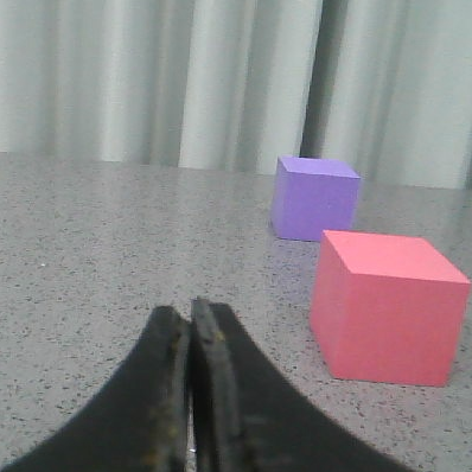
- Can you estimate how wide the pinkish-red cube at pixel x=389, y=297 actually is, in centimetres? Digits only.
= 8.2
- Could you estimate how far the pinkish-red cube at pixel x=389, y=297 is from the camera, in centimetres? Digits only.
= 28.8
